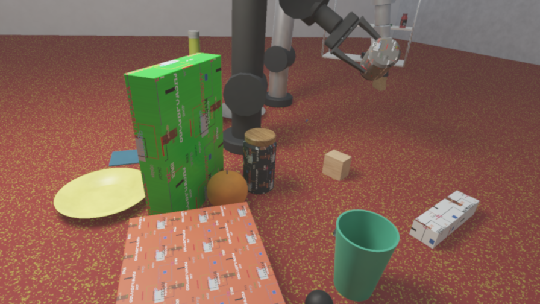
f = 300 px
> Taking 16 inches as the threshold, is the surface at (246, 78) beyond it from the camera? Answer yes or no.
Yes.
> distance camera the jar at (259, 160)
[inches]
Maybe 24.5 inches.
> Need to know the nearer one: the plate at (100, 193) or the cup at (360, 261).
That would be the cup.
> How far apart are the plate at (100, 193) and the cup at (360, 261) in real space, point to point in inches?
The distance is about 21.3 inches.
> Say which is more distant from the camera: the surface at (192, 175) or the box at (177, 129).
The surface at (192, 175) is further.
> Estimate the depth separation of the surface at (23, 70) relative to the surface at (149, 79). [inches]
About 44.1 inches further away.
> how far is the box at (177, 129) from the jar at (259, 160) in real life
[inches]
Straight line: 7.7 inches.
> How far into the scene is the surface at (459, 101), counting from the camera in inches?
Estimated at 55.8 inches.
